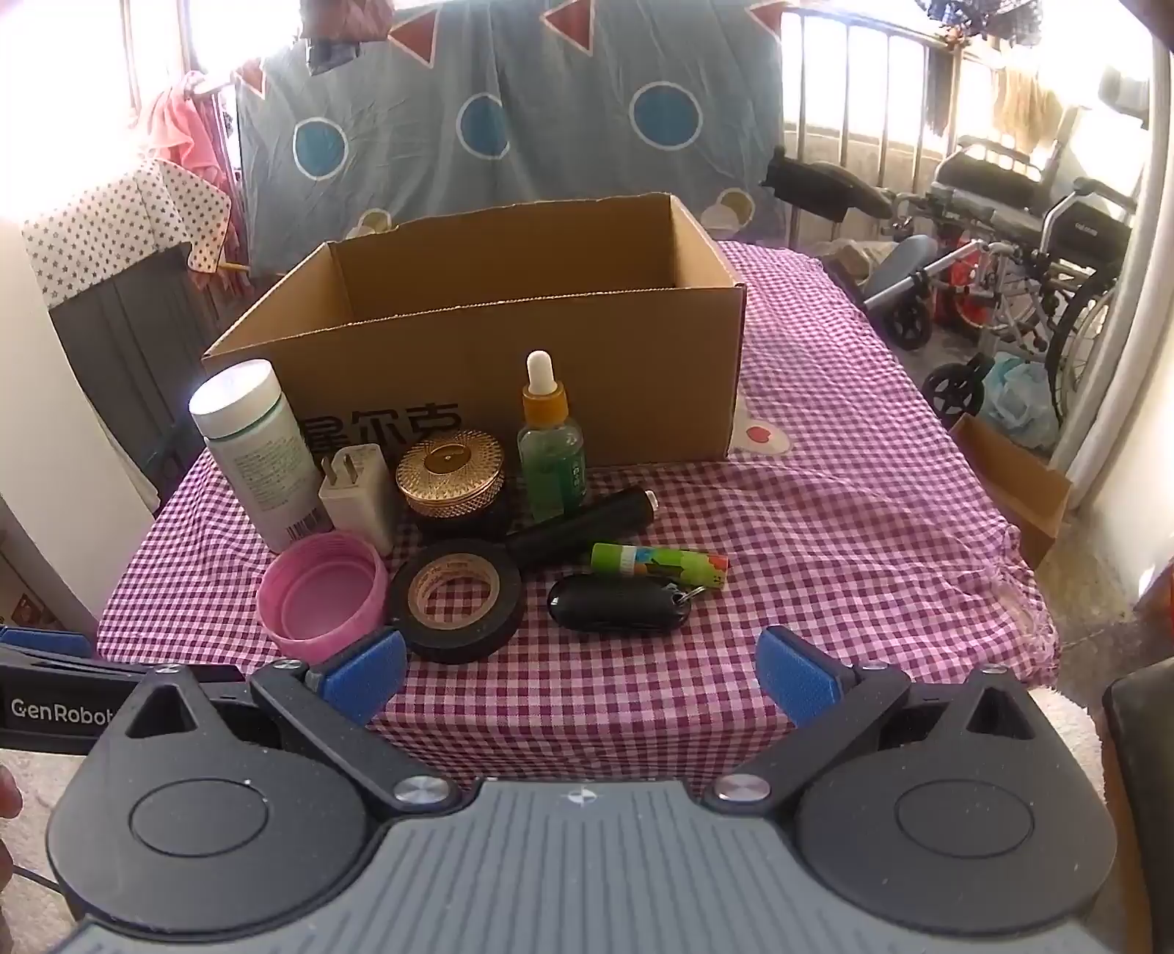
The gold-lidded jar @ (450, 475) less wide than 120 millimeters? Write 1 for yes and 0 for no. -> 1
